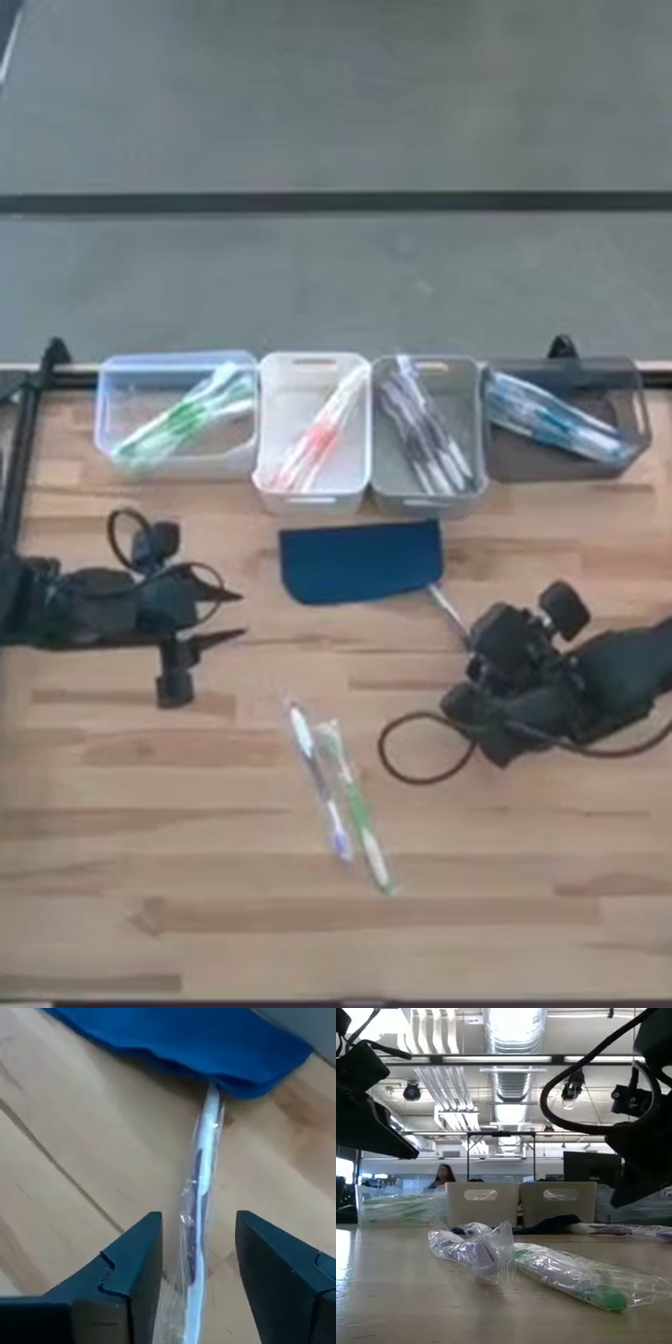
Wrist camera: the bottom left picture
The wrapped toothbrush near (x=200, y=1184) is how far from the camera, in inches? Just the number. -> 5.9
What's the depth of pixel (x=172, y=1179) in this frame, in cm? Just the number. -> 16.0
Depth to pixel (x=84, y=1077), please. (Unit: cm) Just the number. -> 18.1
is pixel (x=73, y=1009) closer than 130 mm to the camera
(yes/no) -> No.
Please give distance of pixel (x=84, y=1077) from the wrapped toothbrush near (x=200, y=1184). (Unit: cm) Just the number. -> 8.8
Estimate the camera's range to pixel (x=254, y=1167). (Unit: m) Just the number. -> 0.169
